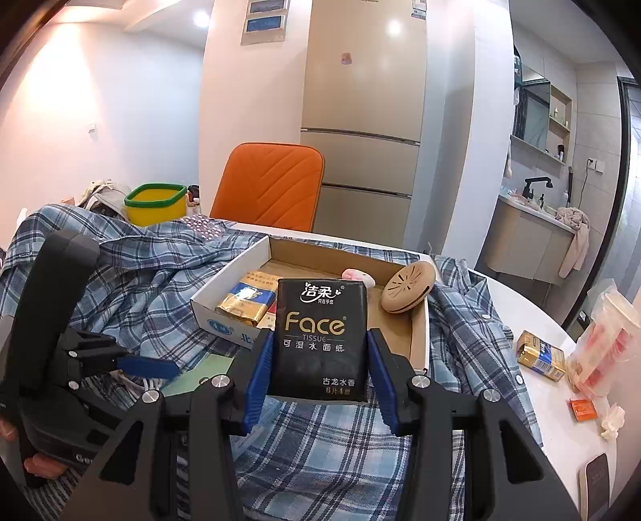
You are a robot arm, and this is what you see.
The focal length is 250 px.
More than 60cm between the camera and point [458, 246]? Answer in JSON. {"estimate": true}
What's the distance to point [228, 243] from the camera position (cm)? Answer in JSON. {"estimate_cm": 43.2}
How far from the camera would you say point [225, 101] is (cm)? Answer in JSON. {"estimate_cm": 132.6}
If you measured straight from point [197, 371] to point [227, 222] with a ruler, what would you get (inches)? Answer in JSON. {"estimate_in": 15.9}
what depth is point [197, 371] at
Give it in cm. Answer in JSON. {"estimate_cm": 19.2}
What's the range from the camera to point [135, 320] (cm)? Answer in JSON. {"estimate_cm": 22.8}
